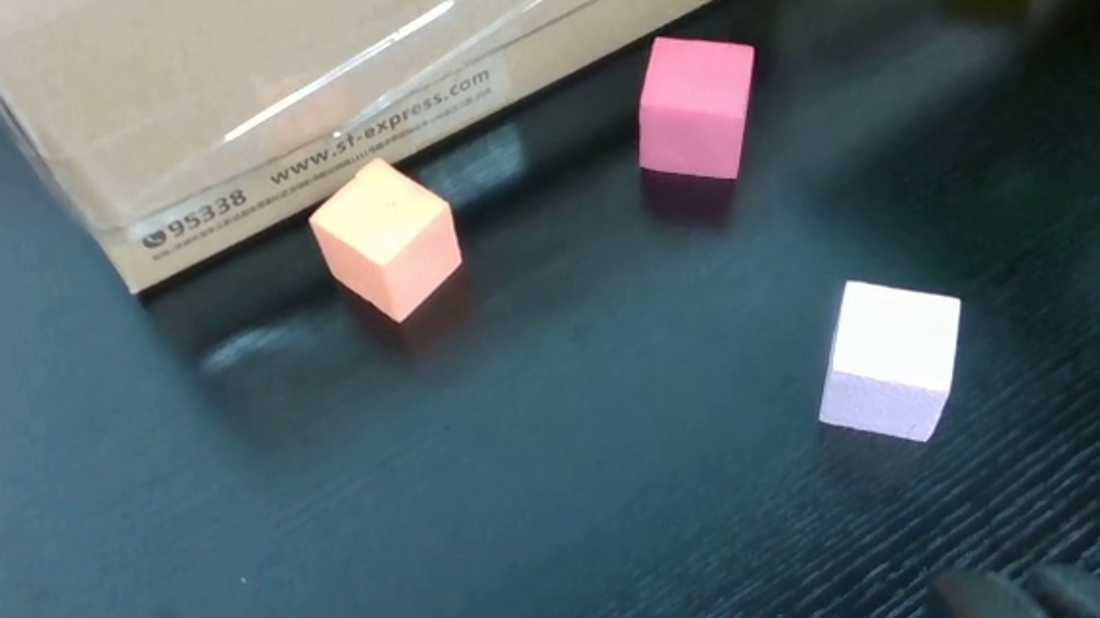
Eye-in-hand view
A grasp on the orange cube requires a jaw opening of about 5.0cm.
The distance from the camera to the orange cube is 41.0cm.
